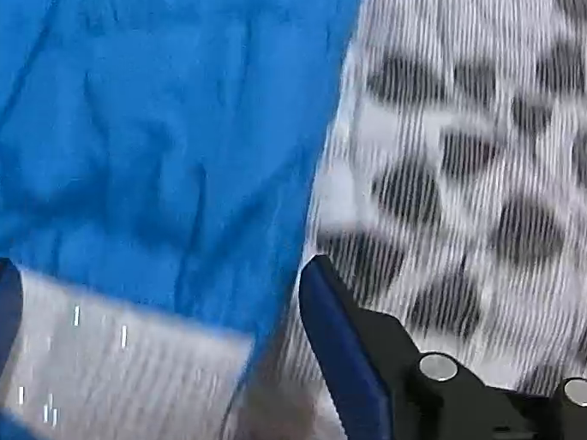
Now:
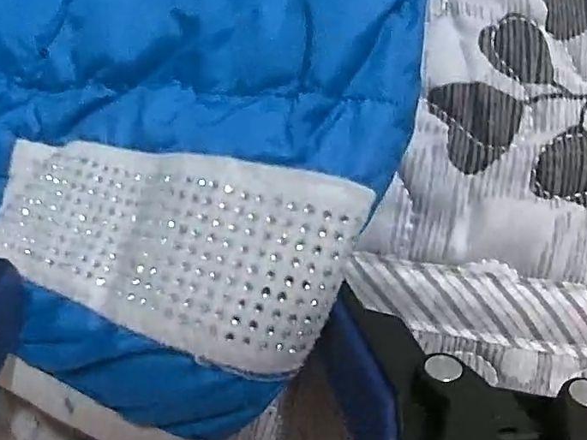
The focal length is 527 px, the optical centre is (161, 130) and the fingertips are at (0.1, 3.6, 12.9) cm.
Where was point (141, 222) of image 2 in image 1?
[55, 349]
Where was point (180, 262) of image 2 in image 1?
[85, 390]
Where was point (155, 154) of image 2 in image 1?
[67, 288]
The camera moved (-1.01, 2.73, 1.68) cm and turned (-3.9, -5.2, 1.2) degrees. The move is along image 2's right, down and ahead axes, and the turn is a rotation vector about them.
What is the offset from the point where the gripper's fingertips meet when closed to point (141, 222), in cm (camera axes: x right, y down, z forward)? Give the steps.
Match in image 1: (55, 349)
Lens distortion: too large to triangulate
Estimated depth ≈ 11.2 cm
Right of the camera = (x - centre x) · depth / focal length = (141 - 161) · 11.2 / 527 = -0.4 cm
Down from the camera = (y - centre y) · depth / focal length = (222 - 130) · 11.2 / 527 = 2.0 cm
Offset = (right, down, depth) - fingertips = (-0.4, 2.0, 11.2) - (0.1, 3.6, 12.9) = (-0.5, -1.6, -1.7) cm
Between the fingers? no
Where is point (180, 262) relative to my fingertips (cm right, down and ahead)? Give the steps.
Match in image 1: (85, 390)
Lens distortion: too large to triangulate
Estimated depth ≈ 10.2 cm
Right of the camera = (x - centre x) · depth / focal length = (180 - 161) · 10.2 / 527 = 0.4 cm
Down from the camera = (y - centre y) · depth / focal length = (262 - 130) · 10.2 / 527 = 2.6 cm
Offset = (right, down, depth) - fingertips = (0.4, 2.6, 10.2) - (0.1, 3.6, 12.9) = (0.3, -1.0, -2.7) cm
Between the fingers? maybe
